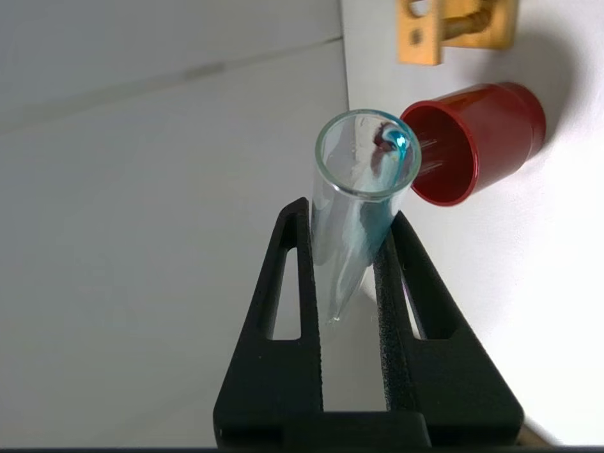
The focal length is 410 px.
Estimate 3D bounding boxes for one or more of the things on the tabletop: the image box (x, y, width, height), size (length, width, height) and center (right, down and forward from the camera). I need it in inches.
- red cup: [401, 82, 145, 124]; [3.2, 2.8, 3.5]; [5.4, -2.7, 12.8] in

